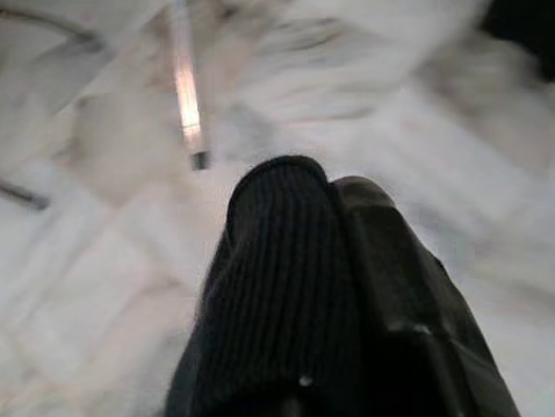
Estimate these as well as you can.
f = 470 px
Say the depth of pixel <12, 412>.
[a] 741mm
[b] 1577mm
[a] 741mm
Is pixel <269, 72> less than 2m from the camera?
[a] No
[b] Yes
[b] Yes
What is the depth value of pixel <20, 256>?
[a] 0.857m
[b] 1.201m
[a] 0.857m
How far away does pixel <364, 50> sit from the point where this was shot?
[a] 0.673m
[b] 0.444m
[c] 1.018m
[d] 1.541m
[c] 1.018m
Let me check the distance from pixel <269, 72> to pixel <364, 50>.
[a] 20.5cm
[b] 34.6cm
[a] 20.5cm
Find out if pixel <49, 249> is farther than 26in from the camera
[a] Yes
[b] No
[a] Yes
